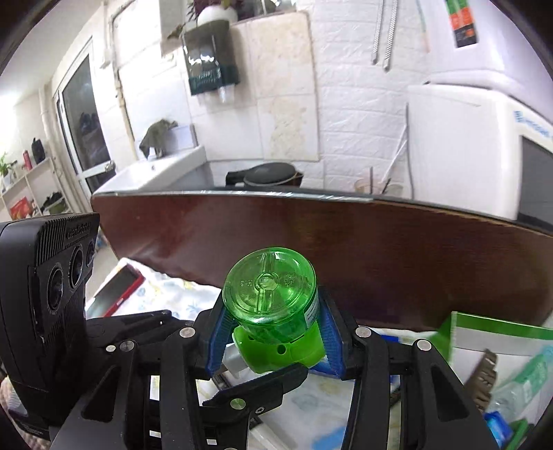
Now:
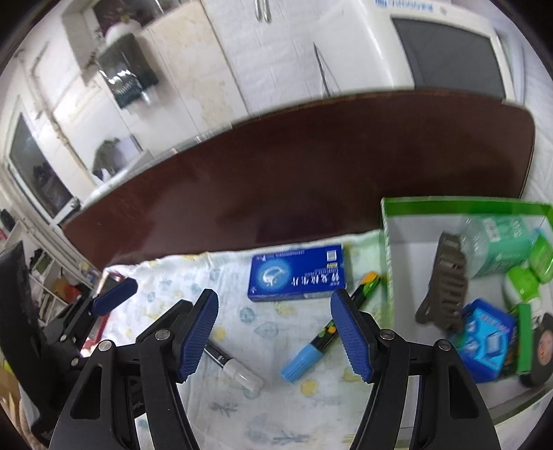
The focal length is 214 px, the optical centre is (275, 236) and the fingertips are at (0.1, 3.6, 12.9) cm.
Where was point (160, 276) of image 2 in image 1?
[189, 300]
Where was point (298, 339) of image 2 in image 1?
[335, 418]
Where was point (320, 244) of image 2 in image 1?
[377, 330]
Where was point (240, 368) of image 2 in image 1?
[270, 432]
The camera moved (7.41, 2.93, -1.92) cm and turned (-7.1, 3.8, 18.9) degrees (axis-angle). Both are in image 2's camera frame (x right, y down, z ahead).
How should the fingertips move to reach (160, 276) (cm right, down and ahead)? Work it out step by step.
In image 1: (189, 300)
Lens distortion: too large to triangulate
Depth by eye ~ 30.2 cm
Right of the camera ~ -18.5 cm
Down from the camera ~ 6.4 cm
From the fingertips = (right, down, depth) - fingertips = (-18.5, 6.4, 30.2) - (0.1, 3.6, 12.9) = (-18.6, 2.8, 17.3) cm
Between the fingers? no
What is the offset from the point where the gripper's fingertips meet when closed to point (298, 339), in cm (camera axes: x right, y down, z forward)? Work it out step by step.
In image 1: (335, 418)
Lens distortion: too large to triangulate
Depth by eye ~ 18.5 cm
Right of the camera ~ 2.1 cm
Down from the camera ~ 9.8 cm
From the fingertips = (right, down, depth) - fingertips = (2.1, 9.8, 18.5) - (0.1, 3.6, 12.9) = (2.0, 6.2, 5.6) cm
Between the fingers? no
